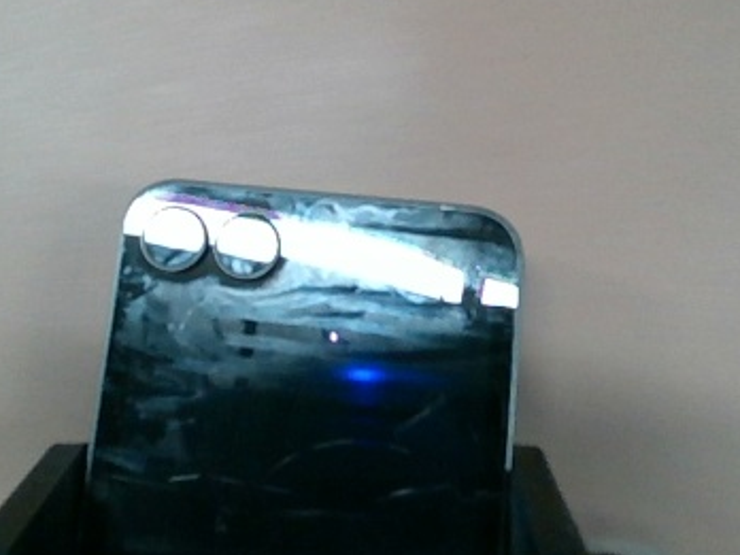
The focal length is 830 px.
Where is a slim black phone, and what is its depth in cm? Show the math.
Position in the image: (300, 447)
Endpoints: (99, 419), (508, 456)
Span in the image = √((508 − 99)² + (456 − 419)²) = 411 px
Actual span ≈ 7.3 cm
Distance from the camera = focal length × actual span / span in the image = 830 × 7.3 / 411 = 14.7 cm
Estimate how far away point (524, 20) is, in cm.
18.7
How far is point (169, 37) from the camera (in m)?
0.181
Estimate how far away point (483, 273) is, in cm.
14.9
